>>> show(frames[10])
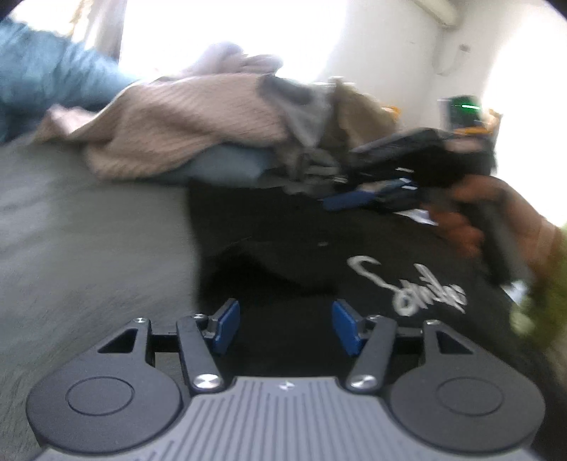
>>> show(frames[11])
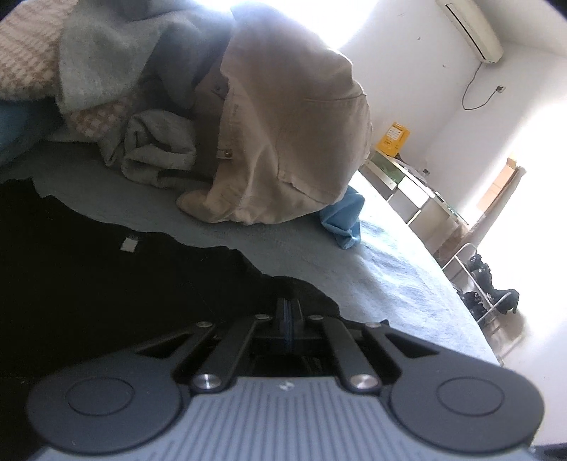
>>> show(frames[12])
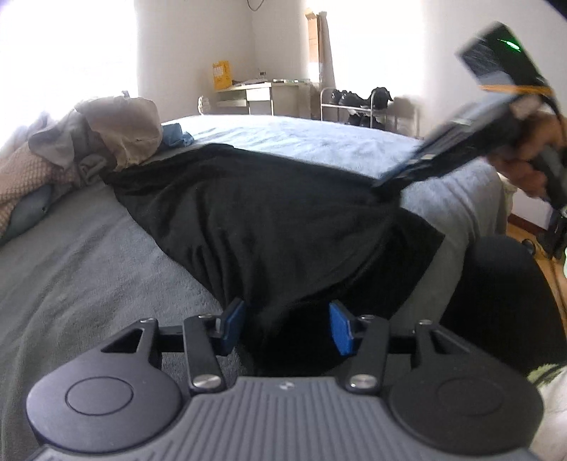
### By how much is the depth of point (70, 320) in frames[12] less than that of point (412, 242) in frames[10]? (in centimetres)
22.2

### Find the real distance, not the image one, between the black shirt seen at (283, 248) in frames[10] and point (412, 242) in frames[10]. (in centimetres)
23.8

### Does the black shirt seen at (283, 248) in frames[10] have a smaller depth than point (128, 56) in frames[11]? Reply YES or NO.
NO.

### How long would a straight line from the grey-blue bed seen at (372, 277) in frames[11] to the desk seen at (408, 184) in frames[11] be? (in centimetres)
151.0

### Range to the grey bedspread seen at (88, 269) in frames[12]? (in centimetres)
23.0

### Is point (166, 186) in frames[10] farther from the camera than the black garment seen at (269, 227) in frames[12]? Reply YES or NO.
YES.

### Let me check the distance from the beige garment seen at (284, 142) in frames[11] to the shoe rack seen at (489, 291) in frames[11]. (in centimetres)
157.6

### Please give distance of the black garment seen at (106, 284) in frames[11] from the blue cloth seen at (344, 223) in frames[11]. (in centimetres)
30.6

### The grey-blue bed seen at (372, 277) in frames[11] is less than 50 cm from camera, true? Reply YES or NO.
YES.

